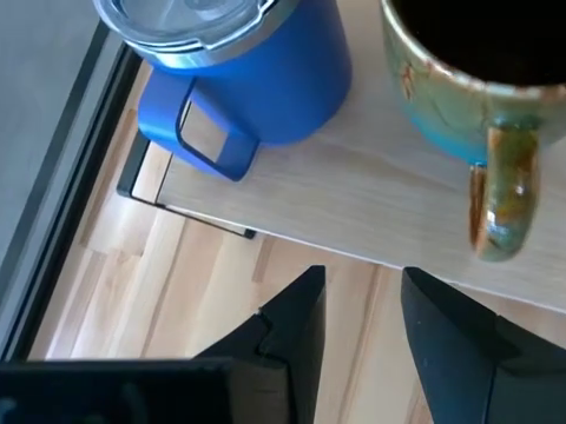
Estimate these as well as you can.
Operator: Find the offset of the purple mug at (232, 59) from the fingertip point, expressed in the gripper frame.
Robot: Left by 5.1 cm; up by 6.3 cm; forward by 7.6 cm.
